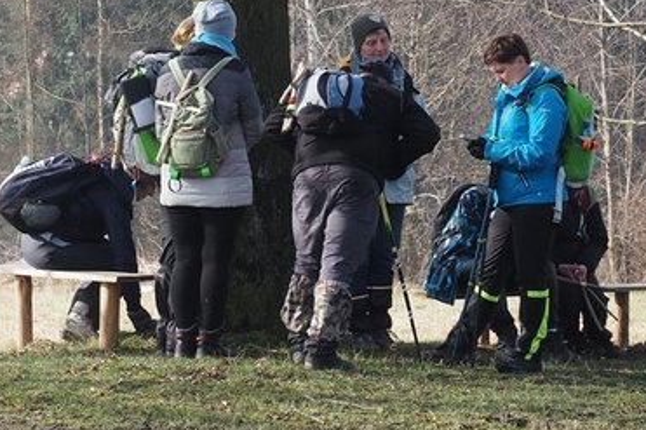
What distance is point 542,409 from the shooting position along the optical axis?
15.1 m

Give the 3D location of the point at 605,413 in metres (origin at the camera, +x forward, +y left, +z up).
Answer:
(15.08, -1.32, -0.93)

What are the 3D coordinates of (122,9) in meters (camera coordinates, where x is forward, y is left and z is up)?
(71.98, 4.50, 4.62)

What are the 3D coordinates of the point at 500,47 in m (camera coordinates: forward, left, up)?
(17.40, -0.96, 0.91)

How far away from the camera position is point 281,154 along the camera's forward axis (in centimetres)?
1965

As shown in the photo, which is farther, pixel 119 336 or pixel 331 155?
pixel 119 336

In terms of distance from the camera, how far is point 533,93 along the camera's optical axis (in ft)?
57.1

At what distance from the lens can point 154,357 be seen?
59.4 feet

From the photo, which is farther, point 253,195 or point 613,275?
point 613,275

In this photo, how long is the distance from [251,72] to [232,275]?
4.12 ft

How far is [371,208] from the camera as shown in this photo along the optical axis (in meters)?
17.2

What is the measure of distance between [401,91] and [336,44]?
4197cm

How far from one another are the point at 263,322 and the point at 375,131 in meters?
2.30

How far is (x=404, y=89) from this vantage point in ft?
62.0

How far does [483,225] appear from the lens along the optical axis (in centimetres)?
1941

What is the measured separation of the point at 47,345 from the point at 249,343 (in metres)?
2.50

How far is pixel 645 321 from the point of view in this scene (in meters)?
35.2

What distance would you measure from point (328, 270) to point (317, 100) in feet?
3.05

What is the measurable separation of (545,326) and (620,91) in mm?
49057

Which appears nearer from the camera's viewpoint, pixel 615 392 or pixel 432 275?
pixel 615 392

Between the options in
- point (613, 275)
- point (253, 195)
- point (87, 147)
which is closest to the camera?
point (253, 195)

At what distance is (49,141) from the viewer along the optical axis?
242 feet

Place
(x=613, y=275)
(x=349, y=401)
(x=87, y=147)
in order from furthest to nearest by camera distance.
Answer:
(x=87, y=147), (x=613, y=275), (x=349, y=401)
